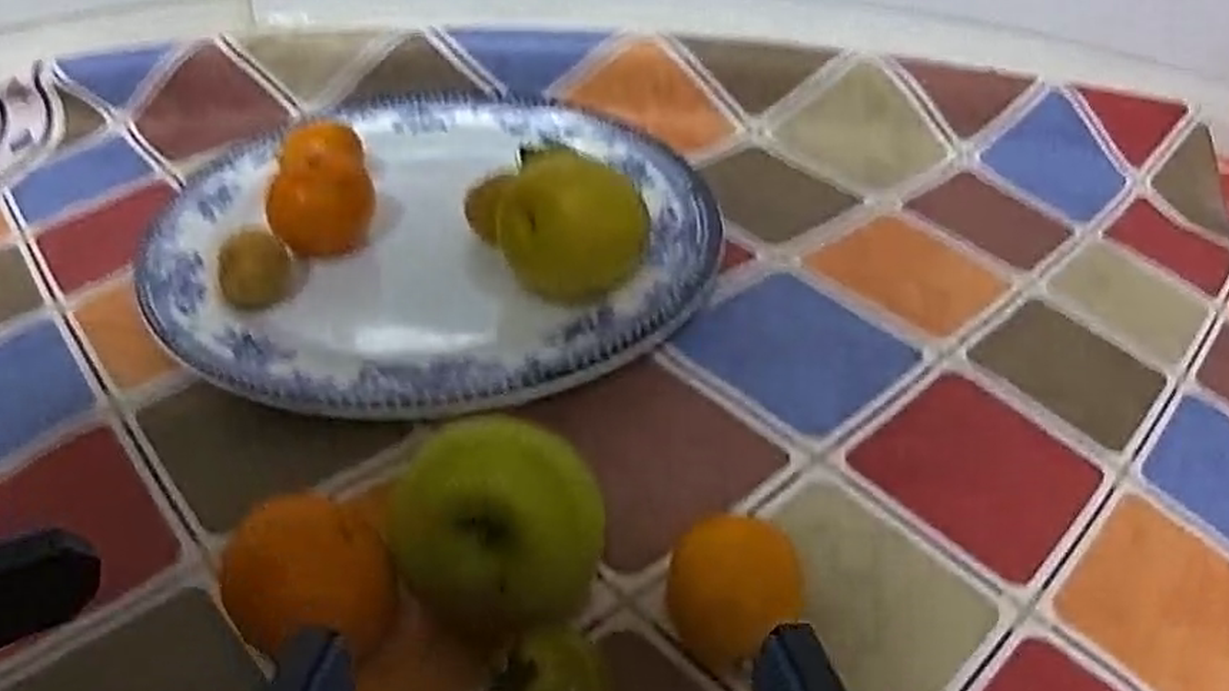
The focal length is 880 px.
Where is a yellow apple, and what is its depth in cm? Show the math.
Pixel: (577, 223)
Edges: (513, 179), (628, 275)
Size in pixels = √((628 - 513)² + (275 - 179)²) = 150 px
Actual size ≈ 5.0 cm
Distance from the camera = focal length · actual size / size in pixels = 880 · 5.0 / 150 = 29.3 cm
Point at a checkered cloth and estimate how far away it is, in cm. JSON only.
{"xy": [1042, 451], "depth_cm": 25.7}
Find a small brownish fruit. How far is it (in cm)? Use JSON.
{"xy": [255, 266], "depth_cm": 28.8}
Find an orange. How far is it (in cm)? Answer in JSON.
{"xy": [308, 572], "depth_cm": 18.1}
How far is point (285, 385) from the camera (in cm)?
25.5
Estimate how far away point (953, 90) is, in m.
0.395
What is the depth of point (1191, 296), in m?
0.327
